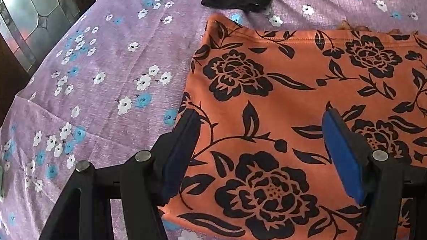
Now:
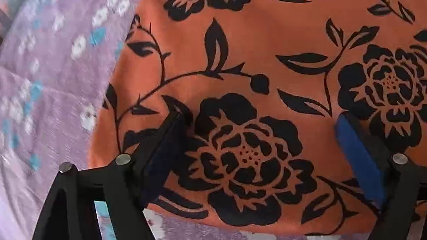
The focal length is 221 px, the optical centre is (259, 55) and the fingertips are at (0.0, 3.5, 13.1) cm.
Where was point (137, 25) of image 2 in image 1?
[188, 101]
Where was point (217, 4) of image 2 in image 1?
[250, 90]
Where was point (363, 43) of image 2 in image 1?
[352, 118]
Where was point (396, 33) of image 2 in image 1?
[378, 108]
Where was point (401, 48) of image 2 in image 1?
[381, 119]
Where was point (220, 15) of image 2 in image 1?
[252, 99]
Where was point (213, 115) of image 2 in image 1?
[249, 164]
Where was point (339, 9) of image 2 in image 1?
[336, 94]
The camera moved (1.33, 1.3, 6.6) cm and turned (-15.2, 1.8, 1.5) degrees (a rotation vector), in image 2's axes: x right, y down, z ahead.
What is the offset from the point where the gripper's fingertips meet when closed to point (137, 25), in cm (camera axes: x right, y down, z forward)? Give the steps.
Same point in image 1: (188, 101)
Lens distortion: too large to triangulate
Depth ≈ 14.6 cm
Right of the camera ≈ -9.1 cm
Down from the camera ≈ -2.2 cm
Offset = (right, down, depth) - fingertips = (-9.1, -2.2, 14.6) - (0.0, 3.5, 13.1) = (-9.1, -5.7, 1.5) cm
Between the fingers? no
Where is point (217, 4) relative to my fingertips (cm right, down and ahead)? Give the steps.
Same point in image 1: (250, 90)
Lens distortion: too large to triangulate
Depth ≈ 14.7 cm
Right of the camera ≈ -2.9 cm
Down from the camera ≈ -3.5 cm
Offset = (right, down, depth) - fingertips = (-2.9, -3.5, 14.7) - (0.0, 3.5, 13.1) = (-2.9, -7.0, 1.6) cm
Between the fingers? no
